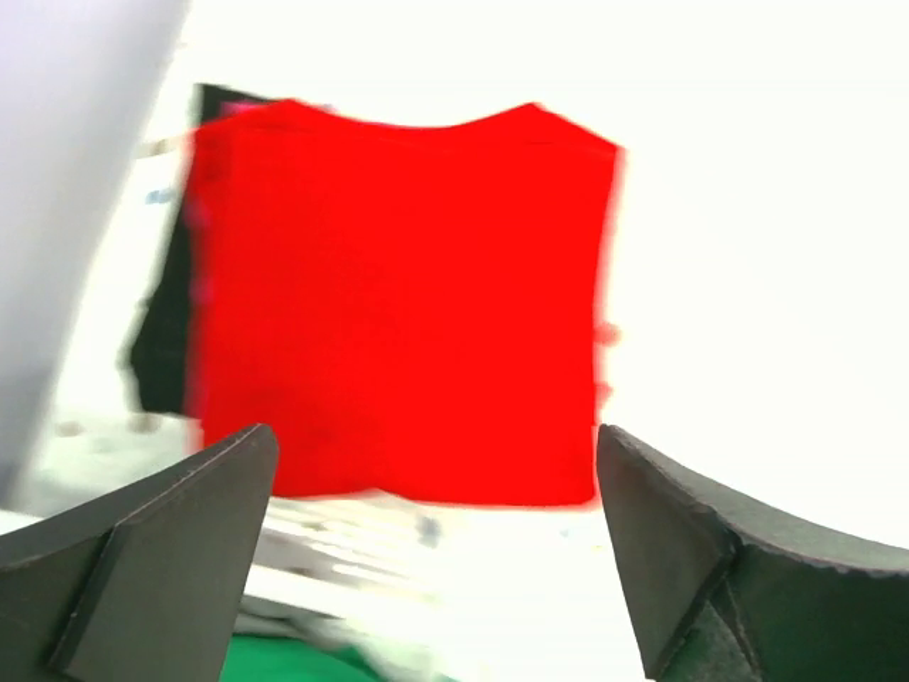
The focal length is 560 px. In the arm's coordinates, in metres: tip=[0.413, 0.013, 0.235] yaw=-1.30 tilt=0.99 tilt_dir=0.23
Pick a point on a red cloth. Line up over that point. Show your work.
Red cloth: pixel (395, 318)
Where the gripper would land: (426, 431)
Error right in the picture ~ -0.018 m
Error up in the picture ~ 0.065 m
Picture right, in the arm's axes = (cos(yaw), sin(yaw)) = (cos(-1.30), sin(-1.30)) = (0.267, -0.964)
Picture up, in the arm's axes = (-sin(yaw), cos(yaw)) = (0.964, 0.267)
Move = error right * picture right + error up * picture up = -0.018 * (0.267, -0.964) + 0.065 * (0.964, 0.267) = (0.058, 0.035) m
Goal = tip + move = (0.413, 0.013) + (0.058, 0.035) = (0.471, 0.048) m
Distance to move = sqrt(0.058**2 + 0.035**2) = 0.068 m
Lined up already (within 0.02 m)? 0.068 >= 0.02, so no
